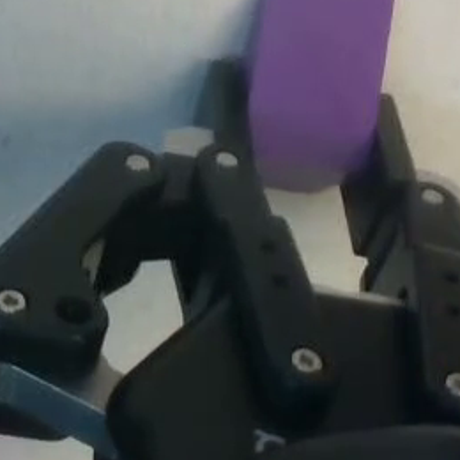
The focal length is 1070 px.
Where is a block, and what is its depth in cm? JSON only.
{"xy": [322, 78], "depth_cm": 23.9}
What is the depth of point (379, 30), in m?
0.242
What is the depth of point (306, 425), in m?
0.143
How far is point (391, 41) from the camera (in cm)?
24.8
